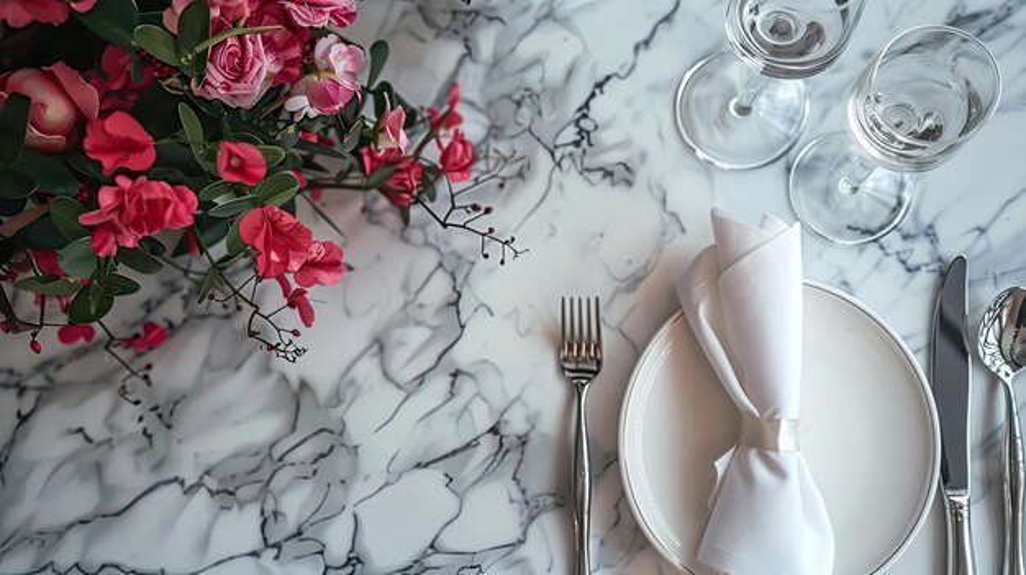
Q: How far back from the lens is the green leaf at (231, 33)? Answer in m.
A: 0.742 meters
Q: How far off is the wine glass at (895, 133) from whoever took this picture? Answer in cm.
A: 93.3 centimeters
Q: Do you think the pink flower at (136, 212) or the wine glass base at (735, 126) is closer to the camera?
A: The pink flower
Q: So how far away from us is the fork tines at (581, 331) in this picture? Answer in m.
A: 0.972 meters
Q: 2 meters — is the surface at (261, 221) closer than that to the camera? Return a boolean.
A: True
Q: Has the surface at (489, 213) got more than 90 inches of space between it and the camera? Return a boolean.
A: False
